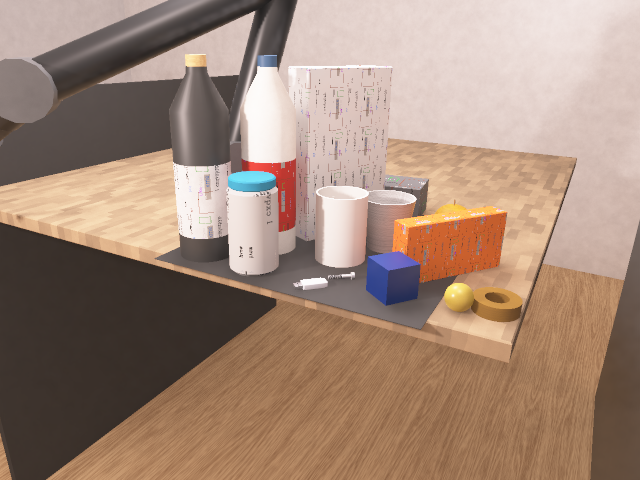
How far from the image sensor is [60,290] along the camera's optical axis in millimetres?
1420

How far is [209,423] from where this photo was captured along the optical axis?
5.668 feet

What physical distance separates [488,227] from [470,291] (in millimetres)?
157

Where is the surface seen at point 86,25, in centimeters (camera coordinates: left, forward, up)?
(177.2, 390.9, 162.8)

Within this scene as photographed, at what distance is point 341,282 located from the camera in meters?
0.762

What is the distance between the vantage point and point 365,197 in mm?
792

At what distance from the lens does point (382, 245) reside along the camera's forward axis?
34.07 inches

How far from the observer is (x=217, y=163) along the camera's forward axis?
77.6 cm

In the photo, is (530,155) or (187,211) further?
(530,155)

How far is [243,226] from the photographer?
741 mm

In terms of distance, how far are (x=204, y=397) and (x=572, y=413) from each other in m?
1.304

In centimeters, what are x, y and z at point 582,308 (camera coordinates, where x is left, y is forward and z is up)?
(-129.7, 254.6, -33.9)

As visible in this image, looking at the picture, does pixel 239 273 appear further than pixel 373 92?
No

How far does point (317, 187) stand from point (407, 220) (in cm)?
20.7

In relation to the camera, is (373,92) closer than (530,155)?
Yes

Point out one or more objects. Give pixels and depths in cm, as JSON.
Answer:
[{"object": "box", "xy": [452, 241], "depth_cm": 76.5}]

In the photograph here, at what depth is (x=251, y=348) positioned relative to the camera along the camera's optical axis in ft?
7.073

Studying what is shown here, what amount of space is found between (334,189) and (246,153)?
154mm
